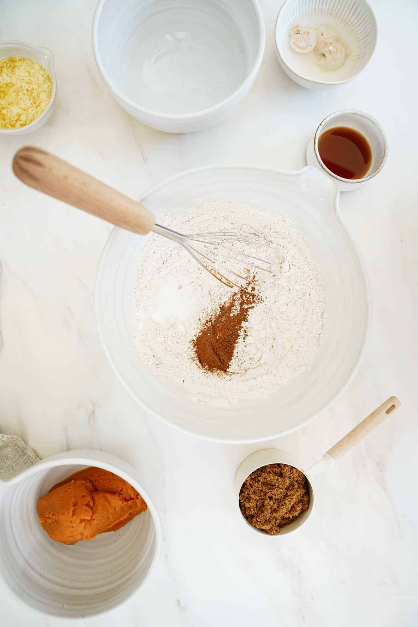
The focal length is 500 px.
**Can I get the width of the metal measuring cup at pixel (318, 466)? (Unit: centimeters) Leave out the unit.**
6.5

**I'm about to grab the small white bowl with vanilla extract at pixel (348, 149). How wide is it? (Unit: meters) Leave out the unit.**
0.080

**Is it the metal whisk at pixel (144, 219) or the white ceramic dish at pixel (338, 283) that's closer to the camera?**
metal whisk

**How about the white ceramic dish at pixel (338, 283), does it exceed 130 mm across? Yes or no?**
yes

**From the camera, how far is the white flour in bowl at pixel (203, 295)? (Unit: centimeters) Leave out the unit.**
52.9

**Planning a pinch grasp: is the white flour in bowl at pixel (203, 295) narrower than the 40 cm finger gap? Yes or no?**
yes

